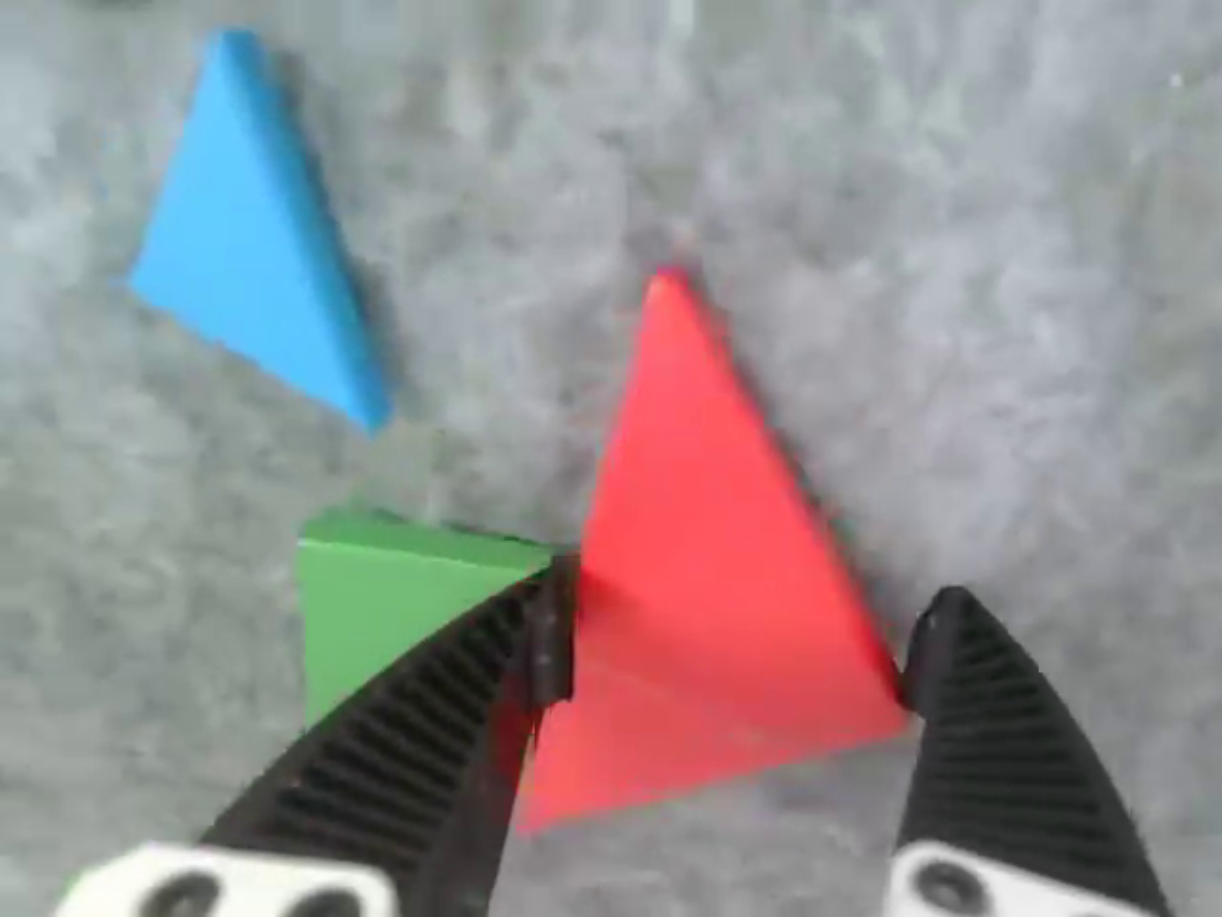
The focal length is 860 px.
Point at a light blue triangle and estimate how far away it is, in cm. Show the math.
Pixel: (251, 237)
Endpoints: (132, 287), (332, 218)
Size in pixels = √((332 - 132)² + (287 - 218)²) = 212 px
Actual size ≈ 2.7 cm
Distance from the camera = focal length · actual size / size in pixels = 860 · 2.7 / 212 = 11.0 cm
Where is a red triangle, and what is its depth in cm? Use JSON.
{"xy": [707, 554], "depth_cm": 11.6}
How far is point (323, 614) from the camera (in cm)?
12.7
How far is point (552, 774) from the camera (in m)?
0.140
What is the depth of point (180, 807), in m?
0.164
